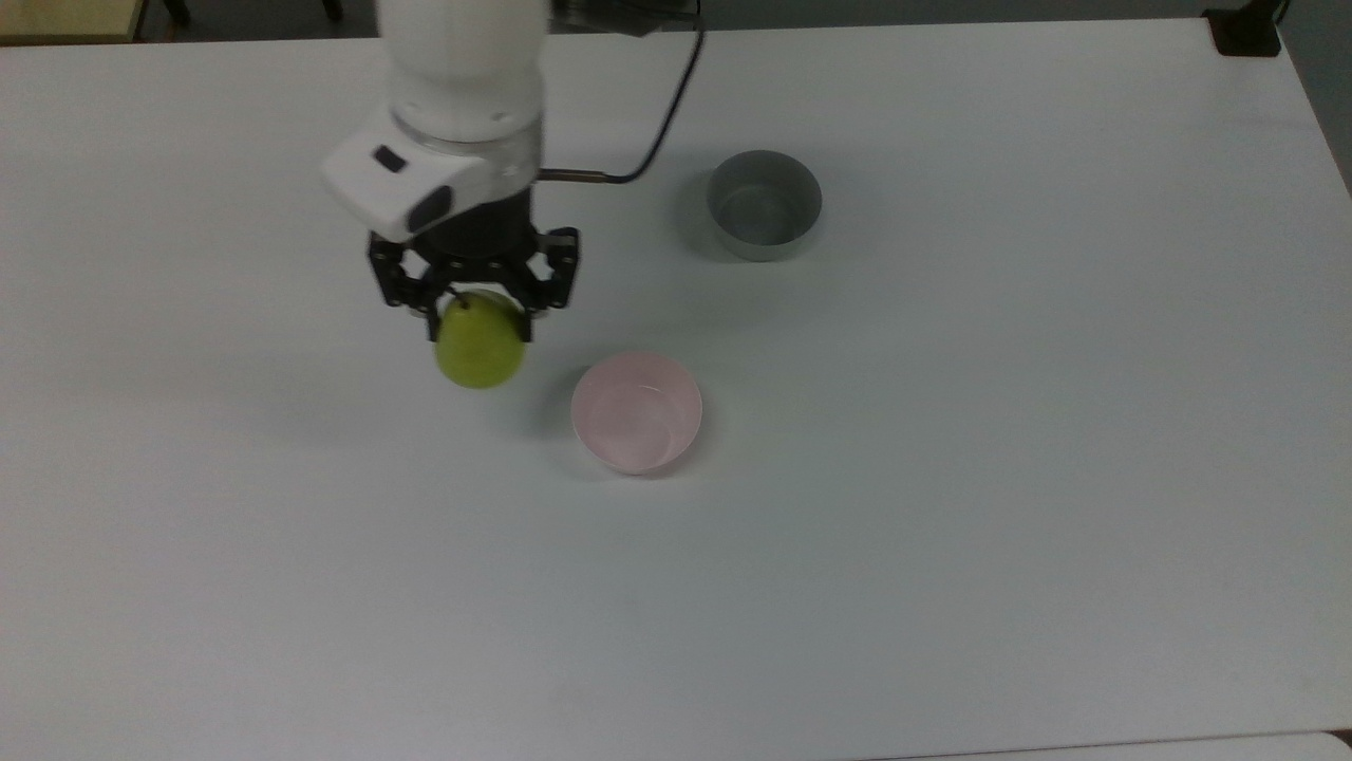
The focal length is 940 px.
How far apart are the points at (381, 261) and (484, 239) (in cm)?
8.9
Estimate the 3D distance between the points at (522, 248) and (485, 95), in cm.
15.1
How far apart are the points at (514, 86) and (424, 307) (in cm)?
22.0
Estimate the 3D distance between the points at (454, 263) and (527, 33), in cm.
19.2
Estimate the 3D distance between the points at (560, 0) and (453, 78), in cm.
9.8
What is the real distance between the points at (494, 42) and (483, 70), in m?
0.016
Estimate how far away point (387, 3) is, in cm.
46.3
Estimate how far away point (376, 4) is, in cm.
47.6
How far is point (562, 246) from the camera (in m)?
0.648
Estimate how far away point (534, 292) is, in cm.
68.8
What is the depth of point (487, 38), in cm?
46.8
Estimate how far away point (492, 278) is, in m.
0.647
